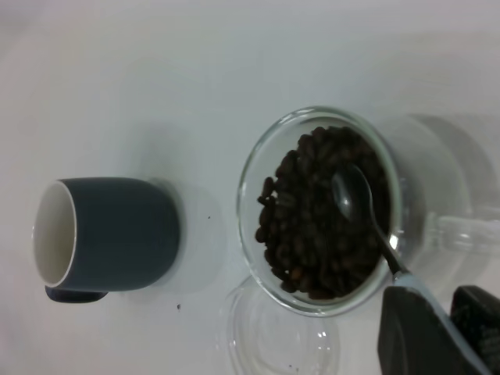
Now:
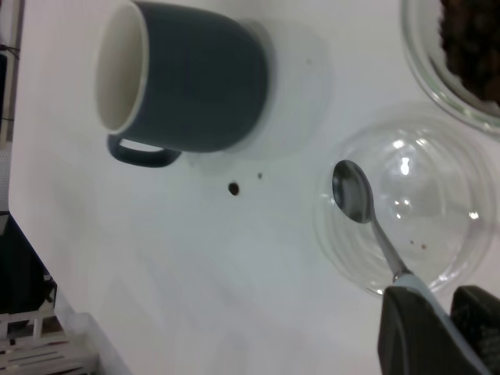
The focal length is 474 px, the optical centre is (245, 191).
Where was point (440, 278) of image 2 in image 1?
out of view
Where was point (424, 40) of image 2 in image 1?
hidden
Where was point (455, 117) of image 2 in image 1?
hidden
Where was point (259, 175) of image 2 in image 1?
[178, 306]
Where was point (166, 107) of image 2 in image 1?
[94, 266]
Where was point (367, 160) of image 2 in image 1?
[255, 298]
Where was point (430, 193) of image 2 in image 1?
[297, 326]
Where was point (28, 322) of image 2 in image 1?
out of view
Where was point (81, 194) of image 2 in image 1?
[24, 318]
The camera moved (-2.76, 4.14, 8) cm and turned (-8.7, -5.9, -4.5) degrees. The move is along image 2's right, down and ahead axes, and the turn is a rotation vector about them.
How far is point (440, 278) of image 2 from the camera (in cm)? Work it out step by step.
Match in image 1: out of view, so can't triangulate
Depth ≈ 21.9 cm
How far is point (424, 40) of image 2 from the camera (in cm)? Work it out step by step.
Match in image 1: hidden, so can't triangulate
Depth ≈ 22.7 cm
